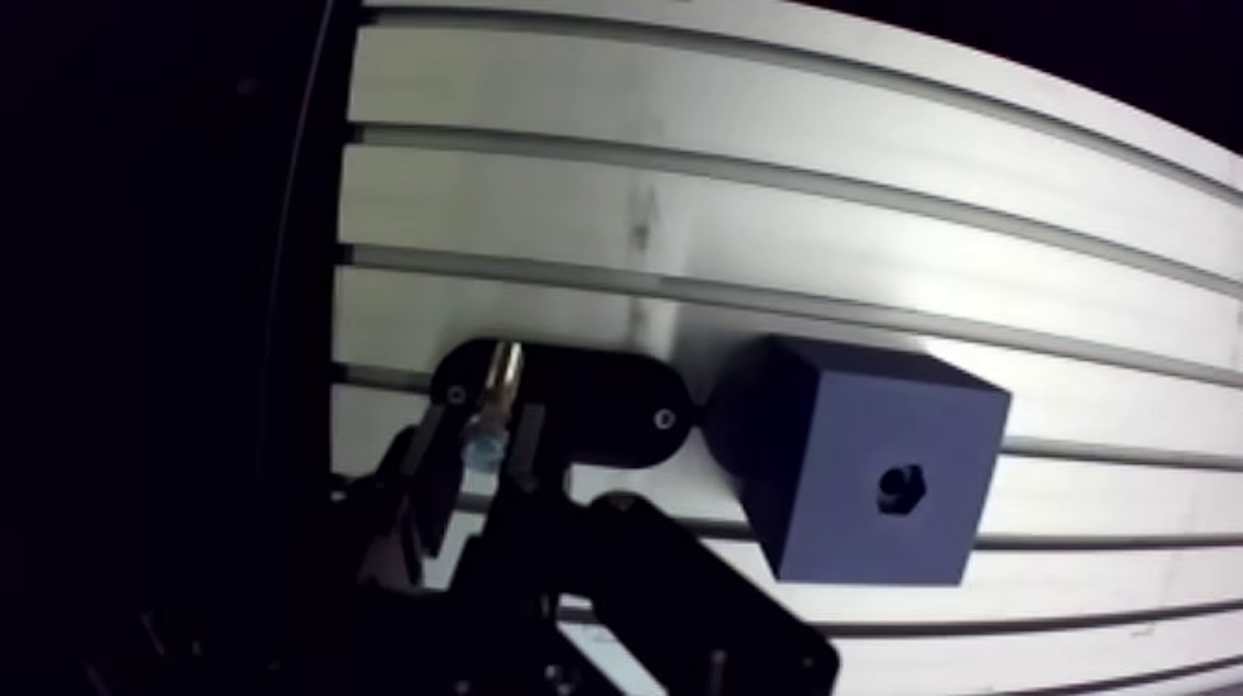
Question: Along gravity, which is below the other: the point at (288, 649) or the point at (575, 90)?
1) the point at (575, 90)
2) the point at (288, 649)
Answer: 1

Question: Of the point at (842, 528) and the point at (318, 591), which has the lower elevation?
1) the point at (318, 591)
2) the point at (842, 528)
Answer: 2

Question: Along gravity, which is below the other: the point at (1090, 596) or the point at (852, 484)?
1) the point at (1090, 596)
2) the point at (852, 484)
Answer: 1

